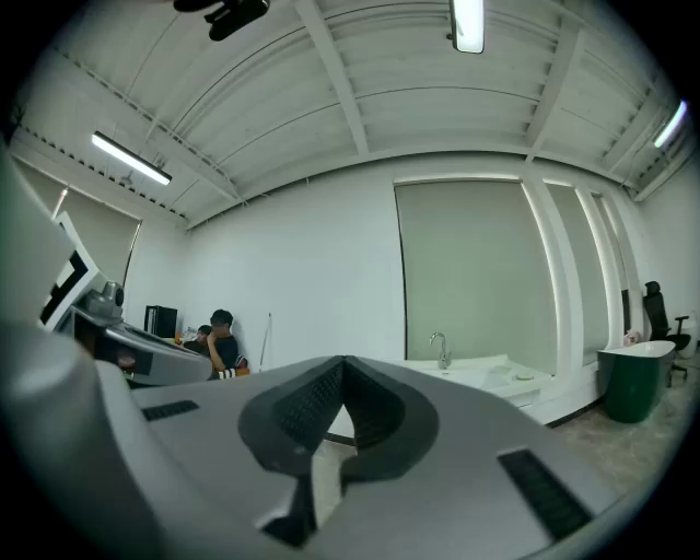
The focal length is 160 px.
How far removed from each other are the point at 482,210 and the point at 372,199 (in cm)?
109.6

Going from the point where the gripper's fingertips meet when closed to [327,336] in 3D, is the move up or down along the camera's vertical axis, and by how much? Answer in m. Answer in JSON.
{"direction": "down", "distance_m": 0.419}

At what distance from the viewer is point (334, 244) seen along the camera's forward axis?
1.474 metres

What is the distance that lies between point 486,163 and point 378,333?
1.984 meters

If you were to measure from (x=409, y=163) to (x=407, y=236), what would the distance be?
798 mm

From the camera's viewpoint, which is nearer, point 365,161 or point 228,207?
point 365,161

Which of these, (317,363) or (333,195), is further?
(333,195)

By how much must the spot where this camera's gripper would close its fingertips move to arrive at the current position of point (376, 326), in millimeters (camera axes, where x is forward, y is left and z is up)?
(1103, -216, -308)

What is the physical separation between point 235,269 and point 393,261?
6.025 ft

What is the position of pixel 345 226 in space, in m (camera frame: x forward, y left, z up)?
(1.481, 0.036, 0.474)

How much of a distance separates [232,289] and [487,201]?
116.94 inches

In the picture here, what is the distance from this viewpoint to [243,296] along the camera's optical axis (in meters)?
1.679

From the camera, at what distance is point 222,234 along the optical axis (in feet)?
6.930

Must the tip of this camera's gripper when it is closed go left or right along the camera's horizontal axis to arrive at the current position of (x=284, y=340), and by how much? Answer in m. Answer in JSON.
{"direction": "left", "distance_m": 0.579}

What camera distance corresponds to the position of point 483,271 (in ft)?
3.919

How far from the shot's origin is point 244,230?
194.2cm

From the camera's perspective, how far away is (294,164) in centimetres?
165.3

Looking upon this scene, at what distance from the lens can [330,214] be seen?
5.116 ft

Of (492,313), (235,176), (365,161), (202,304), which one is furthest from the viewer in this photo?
(202,304)

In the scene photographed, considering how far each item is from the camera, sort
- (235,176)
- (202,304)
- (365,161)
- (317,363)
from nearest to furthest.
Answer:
(317,363)
(365,161)
(235,176)
(202,304)

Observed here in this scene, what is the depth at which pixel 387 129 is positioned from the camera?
122.2cm

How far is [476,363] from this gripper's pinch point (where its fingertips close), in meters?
1.286

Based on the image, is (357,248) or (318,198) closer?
(357,248)

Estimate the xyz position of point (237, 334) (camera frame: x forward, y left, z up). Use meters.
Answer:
(1.598, 1.239, -0.622)

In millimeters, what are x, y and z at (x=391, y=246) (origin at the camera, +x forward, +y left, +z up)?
(1315, -342, 260)

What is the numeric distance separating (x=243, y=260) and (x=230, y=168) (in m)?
1.198

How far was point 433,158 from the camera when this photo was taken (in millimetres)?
1381
